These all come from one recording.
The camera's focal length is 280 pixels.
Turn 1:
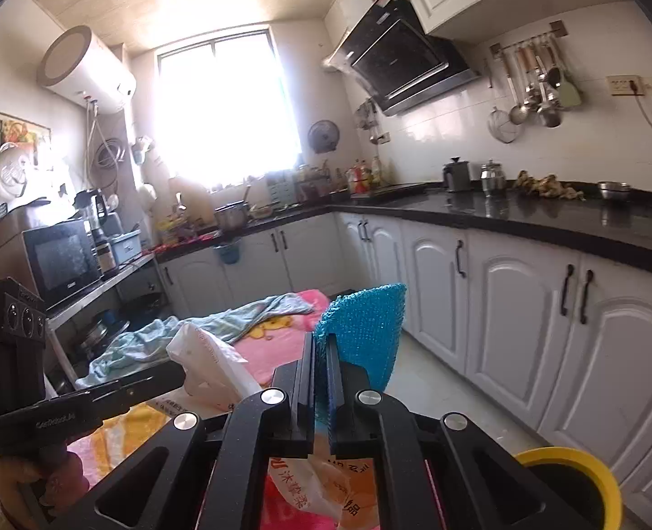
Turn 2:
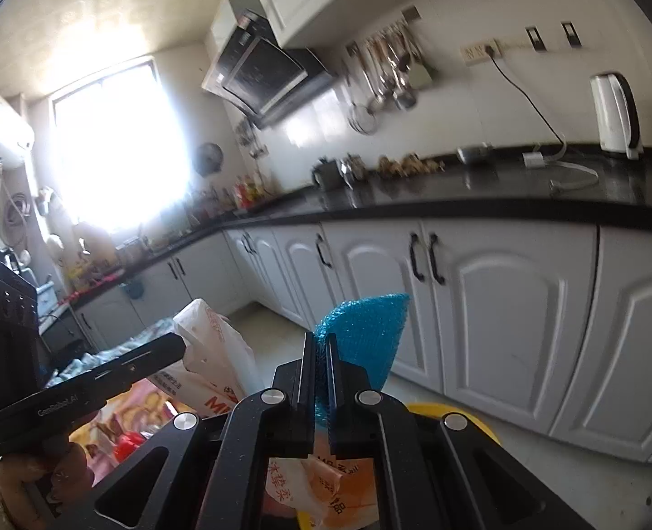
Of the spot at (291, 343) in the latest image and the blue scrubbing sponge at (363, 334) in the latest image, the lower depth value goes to the blue scrubbing sponge at (363, 334) in the latest image.
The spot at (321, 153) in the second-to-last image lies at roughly 2.34 meters from the camera.
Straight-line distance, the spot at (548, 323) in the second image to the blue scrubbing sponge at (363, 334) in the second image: 0.53 meters.
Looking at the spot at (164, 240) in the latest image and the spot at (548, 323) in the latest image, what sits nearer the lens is the spot at (548, 323) in the latest image.
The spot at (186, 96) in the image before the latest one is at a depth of 1.94 meters.
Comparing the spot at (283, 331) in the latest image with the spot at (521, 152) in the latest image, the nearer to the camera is the spot at (521, 152) in the latest image.
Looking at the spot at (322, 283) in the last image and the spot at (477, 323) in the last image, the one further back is the spot at (322, 283) in the last image.
